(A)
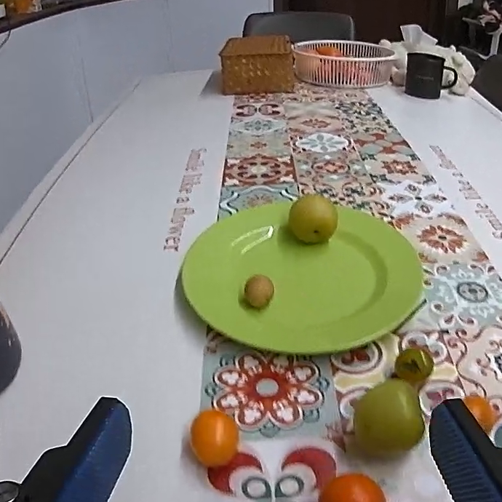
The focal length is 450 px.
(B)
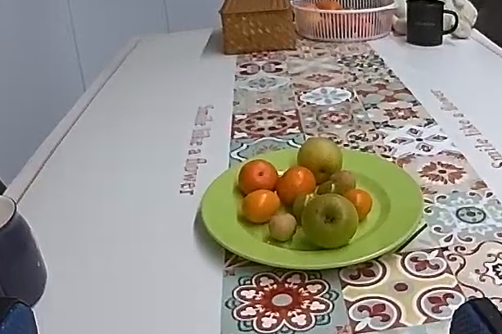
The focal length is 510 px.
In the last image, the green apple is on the right.
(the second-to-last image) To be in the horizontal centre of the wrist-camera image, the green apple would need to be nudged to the left.
